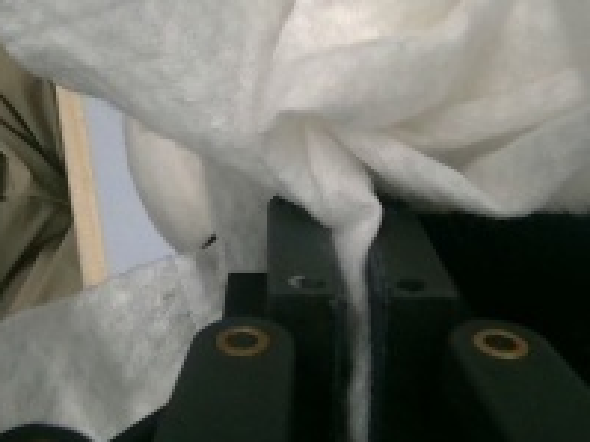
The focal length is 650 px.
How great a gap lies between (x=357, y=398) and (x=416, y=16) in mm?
55

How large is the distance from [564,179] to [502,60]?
0.02 meters

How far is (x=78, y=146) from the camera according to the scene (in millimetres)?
224

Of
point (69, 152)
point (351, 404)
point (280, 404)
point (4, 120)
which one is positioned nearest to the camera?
point (280, 404)

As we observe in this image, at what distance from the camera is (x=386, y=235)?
91mm

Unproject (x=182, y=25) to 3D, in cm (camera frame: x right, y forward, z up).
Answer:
(-1.8, 10.0, 3.1)

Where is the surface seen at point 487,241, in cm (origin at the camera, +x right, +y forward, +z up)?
(3.0, 10.2, -0.3)

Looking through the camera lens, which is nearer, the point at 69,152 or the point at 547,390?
the point at 547,390

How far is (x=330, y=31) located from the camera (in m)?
0.09

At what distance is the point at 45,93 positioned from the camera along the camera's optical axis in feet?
1.12

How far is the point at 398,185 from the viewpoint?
100 millimetres

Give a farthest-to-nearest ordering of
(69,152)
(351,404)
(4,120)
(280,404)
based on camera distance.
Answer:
(4,120)
(69,152)
(351,404)
(280,404)

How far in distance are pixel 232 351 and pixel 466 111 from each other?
51 millimetres

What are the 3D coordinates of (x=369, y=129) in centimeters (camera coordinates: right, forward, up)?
(1.1, 9.7, 1.4)

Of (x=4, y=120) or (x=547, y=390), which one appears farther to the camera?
(x=4, y=120)

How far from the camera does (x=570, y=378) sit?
0.07m

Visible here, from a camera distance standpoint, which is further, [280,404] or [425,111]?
[425,111]

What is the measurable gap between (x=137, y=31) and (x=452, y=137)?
52 mm

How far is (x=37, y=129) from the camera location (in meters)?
0.35

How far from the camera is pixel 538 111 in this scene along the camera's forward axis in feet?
0.31

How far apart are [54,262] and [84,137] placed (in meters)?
0.14

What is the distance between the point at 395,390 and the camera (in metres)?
0.08
